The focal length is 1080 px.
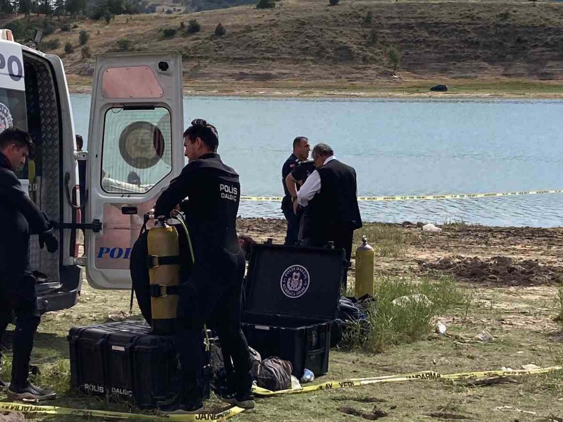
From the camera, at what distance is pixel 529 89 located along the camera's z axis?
77.9 metres

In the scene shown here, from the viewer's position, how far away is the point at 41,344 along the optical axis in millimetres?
8955

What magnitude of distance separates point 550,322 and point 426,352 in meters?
1.81

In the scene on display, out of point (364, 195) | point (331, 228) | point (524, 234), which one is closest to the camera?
point (331, 228)

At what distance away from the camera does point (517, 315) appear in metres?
10.5

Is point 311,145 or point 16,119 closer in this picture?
point 16,119

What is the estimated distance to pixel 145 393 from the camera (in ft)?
22.0

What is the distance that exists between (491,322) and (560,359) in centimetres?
180

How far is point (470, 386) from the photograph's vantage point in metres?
7.64

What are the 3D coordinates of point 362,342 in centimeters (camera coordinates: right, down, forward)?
(66, 108, 886)

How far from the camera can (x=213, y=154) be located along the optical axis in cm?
662

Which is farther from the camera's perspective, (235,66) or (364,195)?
(235,66)

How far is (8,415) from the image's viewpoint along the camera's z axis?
648cm

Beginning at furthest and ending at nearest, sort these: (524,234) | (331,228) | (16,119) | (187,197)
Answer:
(524,234), (331,228), (16,119), (187,197)

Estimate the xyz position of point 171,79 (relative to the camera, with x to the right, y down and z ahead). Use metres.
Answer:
(-0.91, -1.09, 8.91)

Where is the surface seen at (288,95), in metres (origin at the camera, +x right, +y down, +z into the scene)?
(0.48, -7.65, 71.50)

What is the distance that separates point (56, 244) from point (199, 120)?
1276 millimetres

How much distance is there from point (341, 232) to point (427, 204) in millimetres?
13962

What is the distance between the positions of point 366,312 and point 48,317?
10.2ft

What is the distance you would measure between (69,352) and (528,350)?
3.79 meters

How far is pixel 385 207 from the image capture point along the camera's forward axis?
22.8 m

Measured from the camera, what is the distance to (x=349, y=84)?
77703 millimetres

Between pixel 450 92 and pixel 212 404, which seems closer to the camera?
pixel 212 404
